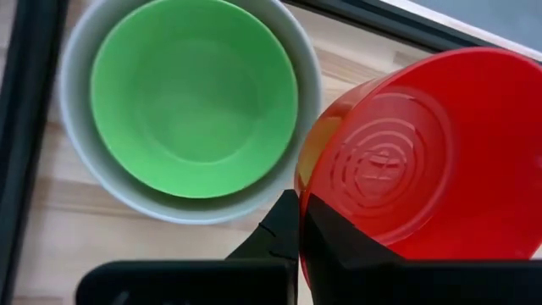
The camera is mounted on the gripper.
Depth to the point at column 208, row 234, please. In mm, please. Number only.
248

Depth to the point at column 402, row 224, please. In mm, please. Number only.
159

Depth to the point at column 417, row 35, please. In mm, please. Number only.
268

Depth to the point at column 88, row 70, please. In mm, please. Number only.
157

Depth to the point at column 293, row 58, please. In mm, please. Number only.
182

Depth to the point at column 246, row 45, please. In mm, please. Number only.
200

